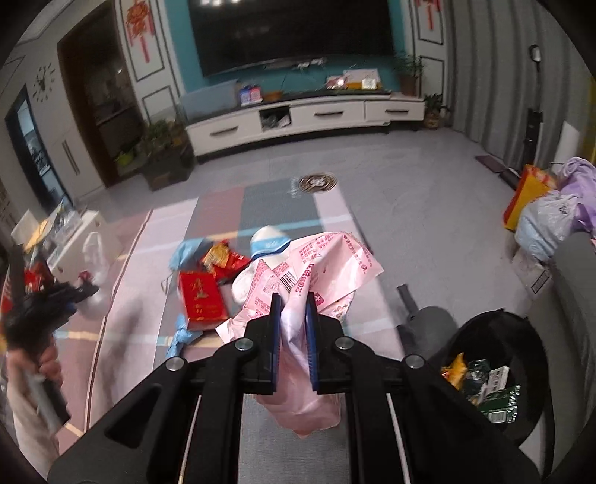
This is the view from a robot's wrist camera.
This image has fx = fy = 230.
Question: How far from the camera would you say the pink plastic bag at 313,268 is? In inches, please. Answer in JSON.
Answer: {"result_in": 5.2}

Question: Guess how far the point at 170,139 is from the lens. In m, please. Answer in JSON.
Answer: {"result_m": 1.657}

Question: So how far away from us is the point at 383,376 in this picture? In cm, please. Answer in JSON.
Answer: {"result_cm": 6.2}

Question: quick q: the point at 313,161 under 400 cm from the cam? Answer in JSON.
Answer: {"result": true}

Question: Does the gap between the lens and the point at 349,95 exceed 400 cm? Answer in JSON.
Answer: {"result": false}

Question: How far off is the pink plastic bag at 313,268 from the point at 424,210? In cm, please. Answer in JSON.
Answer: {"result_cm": 108.5}

